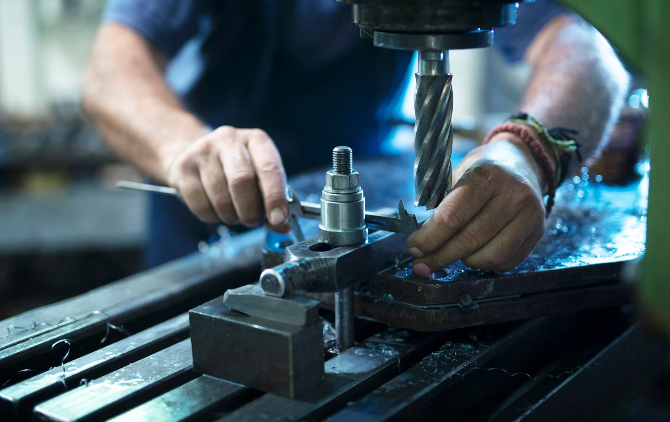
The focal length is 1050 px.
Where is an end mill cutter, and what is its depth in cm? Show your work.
Pixel: (433, 129)
Endpoints: (431, 208), (434, 50)
Apparent size = √((434 - 431)² + (208 - 50)²) = 158 px
Actual size ≈ 12.9 cm
Depth = focal length × actual size / apparent size = 1050 × 12.9 / 158 = 85.7 cm
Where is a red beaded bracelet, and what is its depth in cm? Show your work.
Pixel: (536, 154)
Endpoints: (508, 123), (555, 194)
Apparent size = √((555 - 508)² + (194 - 123)²) = 85 px
Actual size ≈ 8.2 cm
Depth = focal length × actual size / apparent size = 1050 × 8.2 / 85 = 101.3 cm
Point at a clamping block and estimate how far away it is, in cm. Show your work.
Pixel: (256, 349)
Endpoints: (192, 332), (323, 368)
Apparent size = √((323 - 192)² + (368 - 332)²) = 136 px
Actual size ≈ 10.4 cm
Depth = focal length × actual size / apparent size = 1050 × 10.4 / 136 = 80.3 cm
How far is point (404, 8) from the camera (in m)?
0.776
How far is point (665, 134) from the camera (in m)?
0.716
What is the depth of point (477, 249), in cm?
88.0
